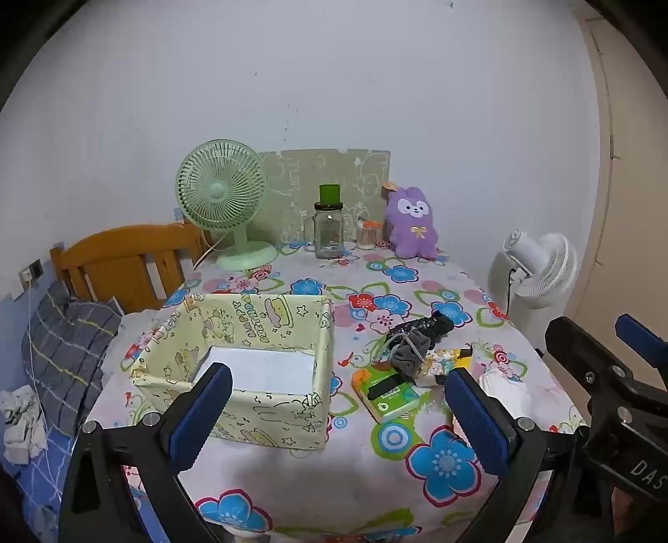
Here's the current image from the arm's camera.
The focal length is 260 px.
<question>How much distance separates the camera from pixel (460, 280)?
A: 11 in
B: 22 in</question>
<answer>B</answer>
<question>What distance is pixel (210, 144) from the camera at?
A: 11 in
B: 17 in</question>
<answer>B</answer>
<question>What is the depth value of pixel (514, 210)?
A: 43 in
B: 30 in</question>
<answer>B</answer>
<question>Hey, which is nearer the camera, pixel (416, 153) or pixel (248, 458)?
A: pixel (416, 153)
B: pixel (248, 458)</question>
<answer>B</answer>
<question>How far is pixel (322, 214) from me, looking through this camera?
A: 40 in
B: 64 in
C: 24 in</question>
<answer>C</answer>
<question>Estimate the distance between the camera and pixel (448, 87).
A: 46 in
B: 22 in</question>
<answer>B</answer>
